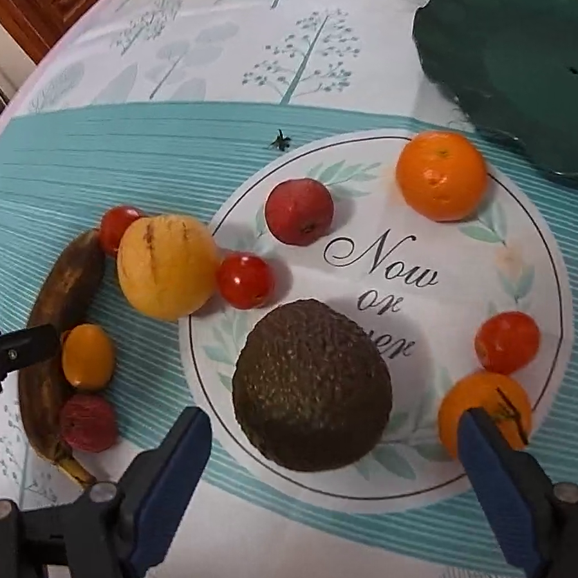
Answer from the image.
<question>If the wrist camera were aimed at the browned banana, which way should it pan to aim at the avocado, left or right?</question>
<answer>Right.</answer>
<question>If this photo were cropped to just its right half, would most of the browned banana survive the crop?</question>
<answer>No.</answer>
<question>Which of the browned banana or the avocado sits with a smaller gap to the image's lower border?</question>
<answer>The avocado.</answer>
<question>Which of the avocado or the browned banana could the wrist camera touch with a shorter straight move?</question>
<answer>The avocado.</answer>
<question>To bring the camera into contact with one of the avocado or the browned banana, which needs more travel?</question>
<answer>The browned banana.</answer>
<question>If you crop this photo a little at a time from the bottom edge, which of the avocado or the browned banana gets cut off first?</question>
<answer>The avocado.</answer>
